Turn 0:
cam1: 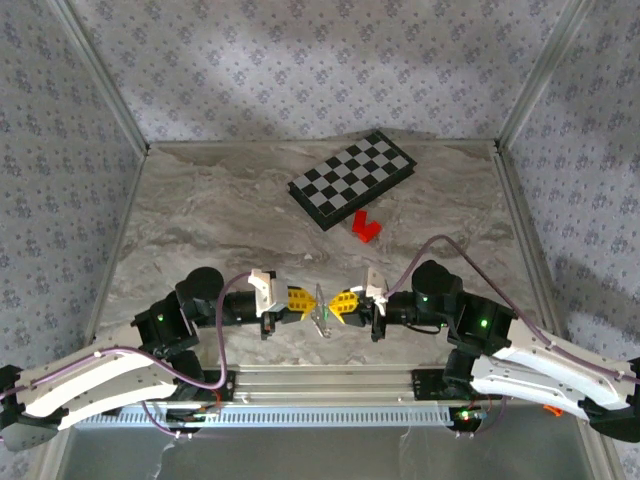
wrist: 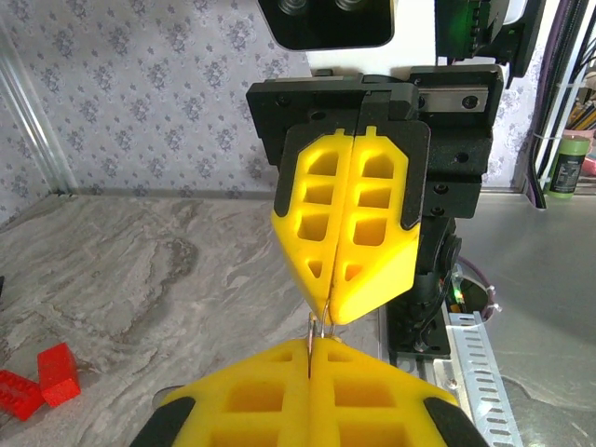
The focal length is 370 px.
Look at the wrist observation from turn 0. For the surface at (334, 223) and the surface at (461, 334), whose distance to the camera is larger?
surface at (461, 334)

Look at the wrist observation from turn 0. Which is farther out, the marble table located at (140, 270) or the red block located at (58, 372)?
marble table

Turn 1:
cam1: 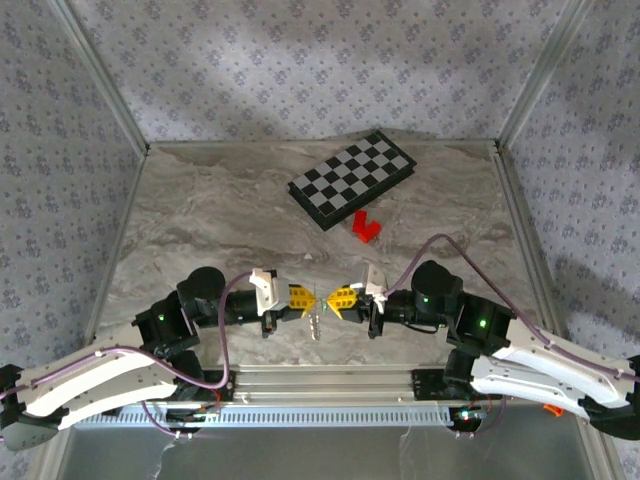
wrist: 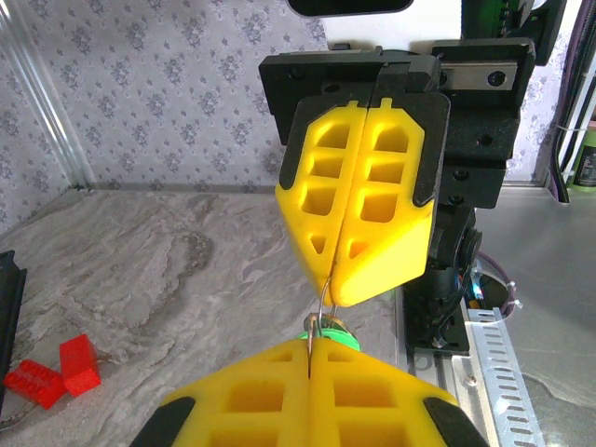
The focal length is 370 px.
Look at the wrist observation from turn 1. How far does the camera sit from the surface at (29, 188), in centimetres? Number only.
76.4

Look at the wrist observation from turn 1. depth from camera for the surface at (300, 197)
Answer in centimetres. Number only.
11.8

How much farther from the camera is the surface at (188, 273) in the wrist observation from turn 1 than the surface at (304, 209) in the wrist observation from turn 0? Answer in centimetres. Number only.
43.2

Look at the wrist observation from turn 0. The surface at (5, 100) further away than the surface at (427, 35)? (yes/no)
Yes

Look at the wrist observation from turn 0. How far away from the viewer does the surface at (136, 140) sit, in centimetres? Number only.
79.1

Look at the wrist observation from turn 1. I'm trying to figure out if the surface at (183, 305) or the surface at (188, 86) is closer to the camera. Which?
surface at (183, 305)

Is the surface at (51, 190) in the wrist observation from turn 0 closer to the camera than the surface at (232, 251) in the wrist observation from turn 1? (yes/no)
No

